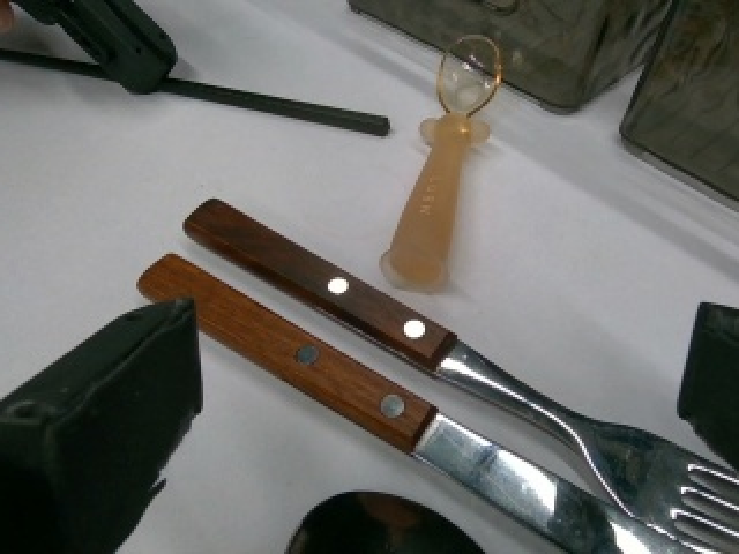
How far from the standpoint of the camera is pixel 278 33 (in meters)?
0.266

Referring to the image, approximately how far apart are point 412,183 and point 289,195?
1.80 inches

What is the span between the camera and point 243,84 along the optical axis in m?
0.237

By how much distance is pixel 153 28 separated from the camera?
229 millimetres

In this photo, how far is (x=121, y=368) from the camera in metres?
0.064

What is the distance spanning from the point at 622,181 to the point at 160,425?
17.6cm

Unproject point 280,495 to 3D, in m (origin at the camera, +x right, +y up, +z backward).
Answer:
(-0.021, -0.053, -0.122)

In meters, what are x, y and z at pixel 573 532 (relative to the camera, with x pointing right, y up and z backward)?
(0.045, -0.057, -0.109)

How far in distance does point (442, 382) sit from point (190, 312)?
0.257 feet

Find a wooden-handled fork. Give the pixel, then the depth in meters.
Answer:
[361,303], 0.144 meters

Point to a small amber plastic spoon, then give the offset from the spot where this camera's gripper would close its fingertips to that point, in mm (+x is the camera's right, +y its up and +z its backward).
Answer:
[433, 208], offset (8, 29, -50)

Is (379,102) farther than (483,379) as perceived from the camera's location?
Yes

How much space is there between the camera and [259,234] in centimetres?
16.2

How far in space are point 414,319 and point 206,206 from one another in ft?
0.269

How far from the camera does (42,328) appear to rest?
15.7 centimetres

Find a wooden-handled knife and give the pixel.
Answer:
(285,352)

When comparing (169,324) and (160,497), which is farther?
(160,497)

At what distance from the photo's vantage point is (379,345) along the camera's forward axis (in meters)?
0.142

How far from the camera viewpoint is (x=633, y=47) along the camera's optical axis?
0.689ft

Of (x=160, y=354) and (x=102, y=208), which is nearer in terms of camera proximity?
(x=160, y=354)

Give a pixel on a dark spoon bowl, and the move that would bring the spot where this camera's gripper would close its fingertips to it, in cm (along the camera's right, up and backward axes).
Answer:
(384, 525), offset (-1.0, -4.5, 0.9)
